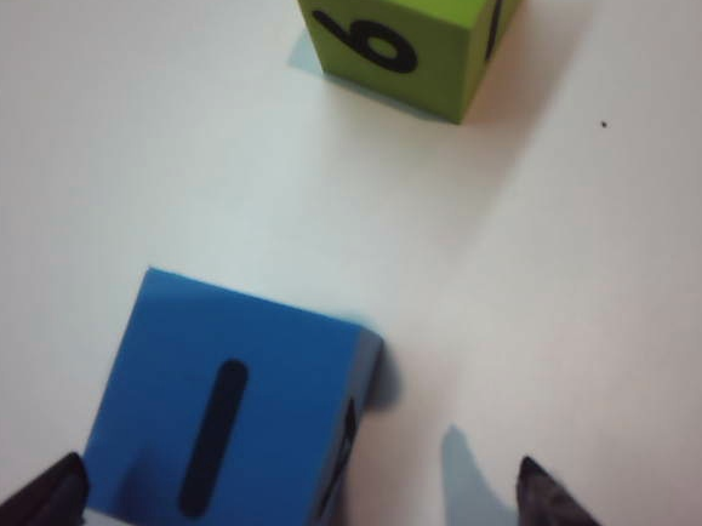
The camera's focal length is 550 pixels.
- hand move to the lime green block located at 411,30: 0.023 metres right; 0.062 metres up; 0.079 metres forward.
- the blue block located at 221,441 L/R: Left.
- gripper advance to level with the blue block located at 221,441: 0.014 metres.
